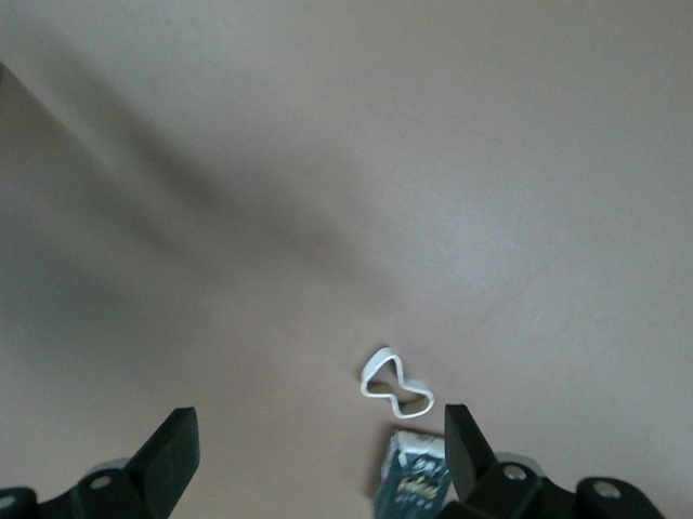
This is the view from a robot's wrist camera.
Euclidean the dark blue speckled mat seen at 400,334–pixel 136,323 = Not in view.
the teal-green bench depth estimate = Not visible.
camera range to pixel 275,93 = 305 millimetres.
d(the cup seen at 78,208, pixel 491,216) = No cup visible.
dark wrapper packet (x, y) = 417,480
